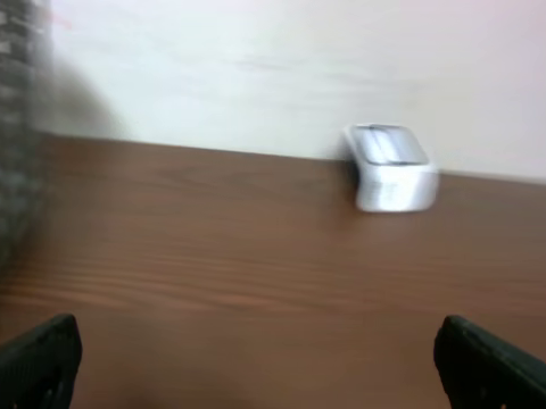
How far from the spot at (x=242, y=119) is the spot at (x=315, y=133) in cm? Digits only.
12.3
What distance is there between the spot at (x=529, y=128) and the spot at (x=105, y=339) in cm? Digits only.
74.7
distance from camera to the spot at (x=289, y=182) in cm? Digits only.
55.1
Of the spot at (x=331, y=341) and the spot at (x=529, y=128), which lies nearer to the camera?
spot at (x=331, y=341)
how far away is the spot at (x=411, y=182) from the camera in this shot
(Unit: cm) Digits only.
49.9
